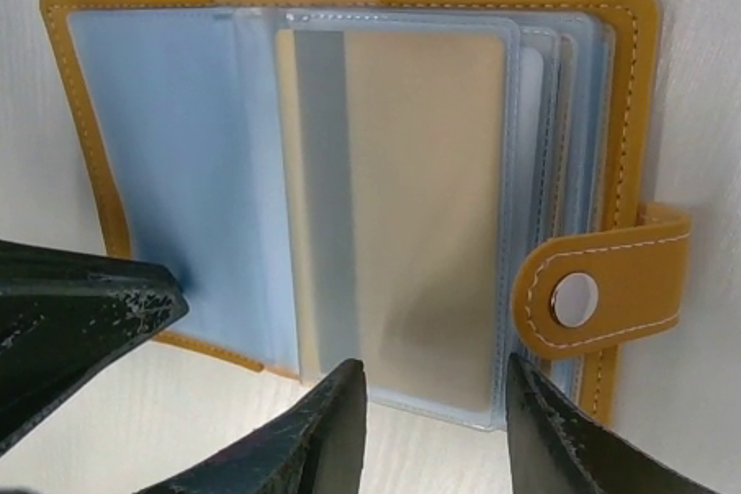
how much further does the gripper need to advance to be level with the card holder at pixel [381, 177]
Answer in metres.
Answer:
0.031 m
am i left of the card holder at pixel [381, 177]
Write 1 for yes and 0 for no.
Answer:
0
